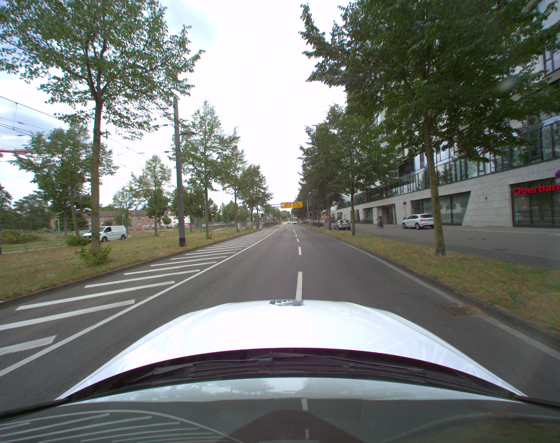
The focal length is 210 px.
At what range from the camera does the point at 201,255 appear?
32.5 feet

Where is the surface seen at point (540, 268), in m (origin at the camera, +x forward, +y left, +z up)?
(4.96, -6.08, -1.12)

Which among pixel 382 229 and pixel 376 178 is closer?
pixel 376 178

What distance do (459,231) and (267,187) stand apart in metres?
27.8

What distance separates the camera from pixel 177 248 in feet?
37.5

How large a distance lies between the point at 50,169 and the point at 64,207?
1669 cm

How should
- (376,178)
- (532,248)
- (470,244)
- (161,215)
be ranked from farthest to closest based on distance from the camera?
(161,215), (376,178), (470,244), (532,248)

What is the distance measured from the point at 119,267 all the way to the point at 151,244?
10.1 meters

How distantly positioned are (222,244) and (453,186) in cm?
2495

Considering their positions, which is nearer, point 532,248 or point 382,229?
point 532,248

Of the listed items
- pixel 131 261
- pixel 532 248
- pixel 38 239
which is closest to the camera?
pixel 131 261

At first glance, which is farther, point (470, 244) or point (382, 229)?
point (382, 229)

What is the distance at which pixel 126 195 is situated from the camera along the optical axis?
130 feet

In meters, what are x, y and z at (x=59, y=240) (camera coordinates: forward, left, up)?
(35.66, 38.21, -3.34)

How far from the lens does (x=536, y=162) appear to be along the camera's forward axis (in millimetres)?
15460

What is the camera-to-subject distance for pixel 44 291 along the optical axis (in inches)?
182

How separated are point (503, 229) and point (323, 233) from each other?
14.3 metres

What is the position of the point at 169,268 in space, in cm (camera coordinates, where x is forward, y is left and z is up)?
(715, 391, -162)

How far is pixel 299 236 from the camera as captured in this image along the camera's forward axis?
20235 mm

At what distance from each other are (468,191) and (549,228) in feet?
24.8

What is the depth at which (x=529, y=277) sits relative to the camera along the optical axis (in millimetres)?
4251

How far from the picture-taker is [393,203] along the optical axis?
3630cm

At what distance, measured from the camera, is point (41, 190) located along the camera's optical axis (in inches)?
1034
